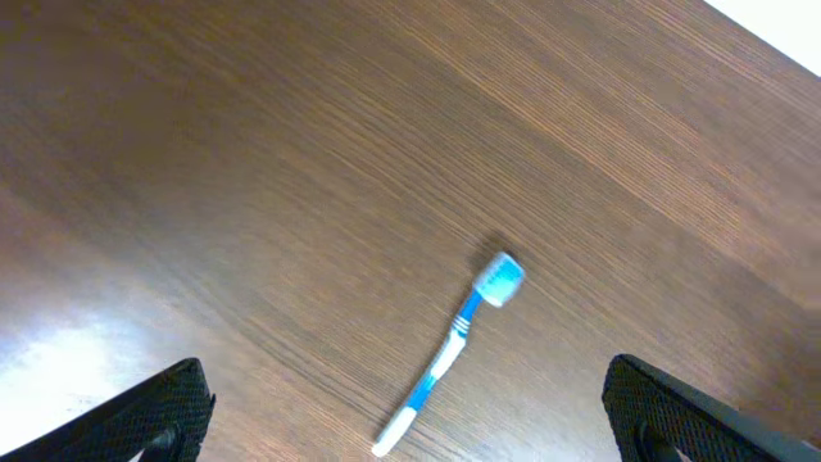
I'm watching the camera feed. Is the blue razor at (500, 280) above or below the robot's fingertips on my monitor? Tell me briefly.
In the image, the blue razor at (500, 280) is above the robot's fingertips.
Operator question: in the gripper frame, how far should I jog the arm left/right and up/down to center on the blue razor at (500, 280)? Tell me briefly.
Move 2.7 inches to the right and 4.0 inches down.
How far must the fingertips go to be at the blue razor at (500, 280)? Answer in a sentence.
The blue razor at (500, 280) is located 9.1 inches from the end effector's fingertips.
